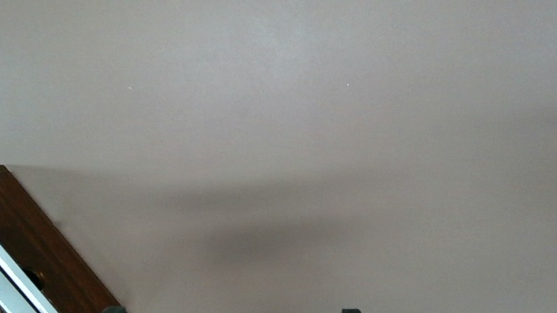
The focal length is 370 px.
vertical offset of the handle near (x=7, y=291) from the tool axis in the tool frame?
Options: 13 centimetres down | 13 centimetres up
13 centimetres down
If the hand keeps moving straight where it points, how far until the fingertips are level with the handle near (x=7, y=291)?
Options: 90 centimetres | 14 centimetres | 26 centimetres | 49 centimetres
26 centimetres
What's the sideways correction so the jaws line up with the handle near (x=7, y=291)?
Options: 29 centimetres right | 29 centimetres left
29 centimetres left
